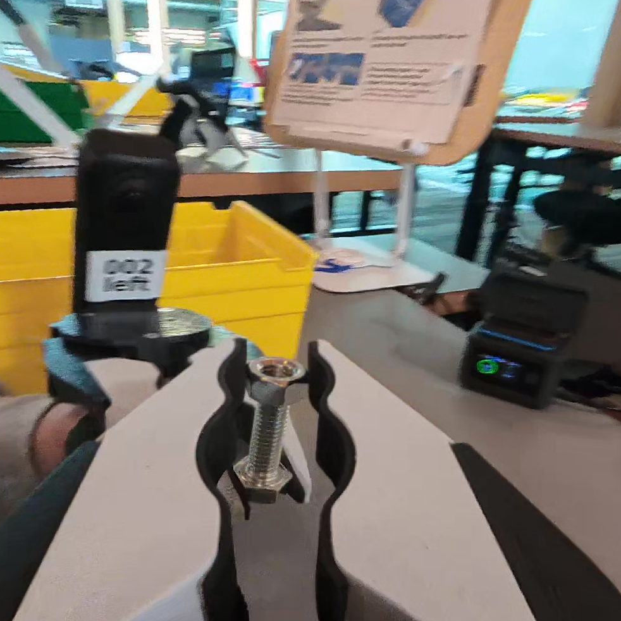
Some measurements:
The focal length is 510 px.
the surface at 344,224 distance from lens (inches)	148.2
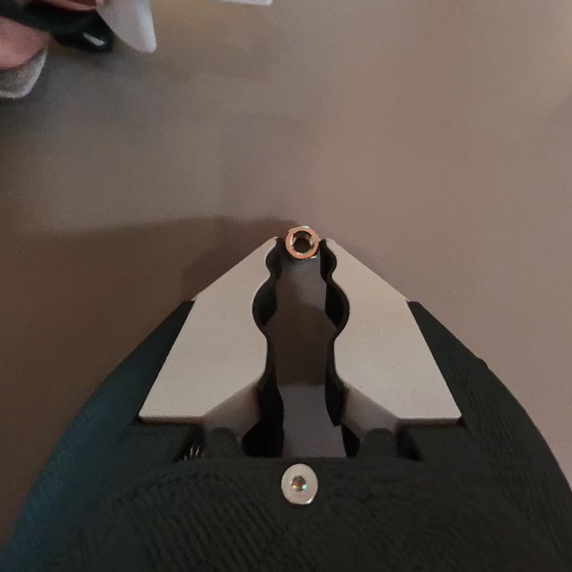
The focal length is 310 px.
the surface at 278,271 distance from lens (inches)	5.1
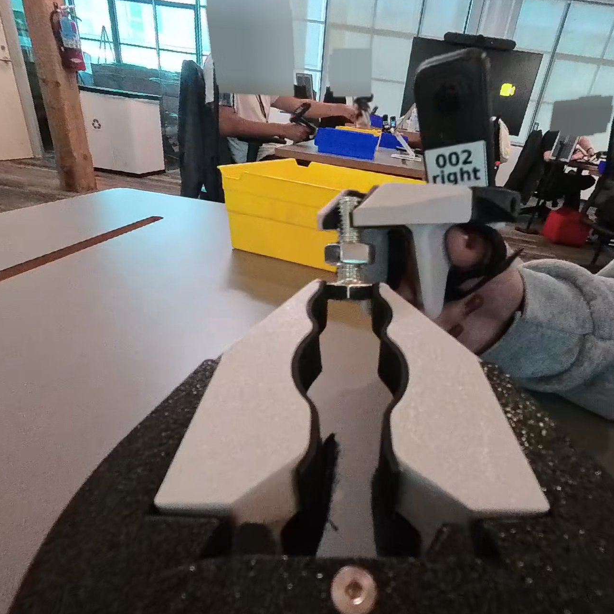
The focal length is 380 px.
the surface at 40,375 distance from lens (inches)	10.6
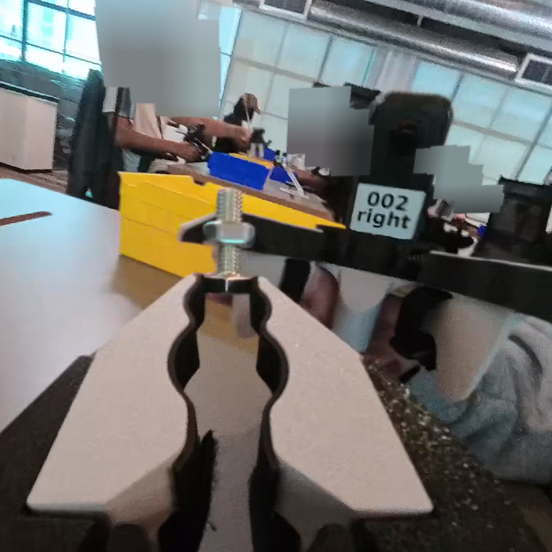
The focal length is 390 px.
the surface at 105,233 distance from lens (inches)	22.9
